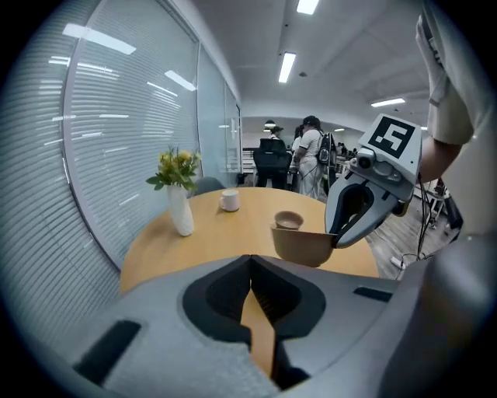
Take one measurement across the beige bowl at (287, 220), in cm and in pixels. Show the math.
Real size ≈ 11.4 cm
Opposite edges: (275, 220), (303, 220)
Size in pixels = 303 - 275 = 28 px
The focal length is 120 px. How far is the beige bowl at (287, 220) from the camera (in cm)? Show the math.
Depth = focal length * real size / size in pixels = 120 * 11.4 / 28 = 48.9 cm
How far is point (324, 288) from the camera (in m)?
0.046
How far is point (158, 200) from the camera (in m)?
0.670
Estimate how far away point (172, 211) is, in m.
0.374
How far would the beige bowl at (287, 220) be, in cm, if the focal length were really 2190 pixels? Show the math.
Depth = focal length * real size / size in pixels = 2190 * 11.4 / 28 = 891.6 cm
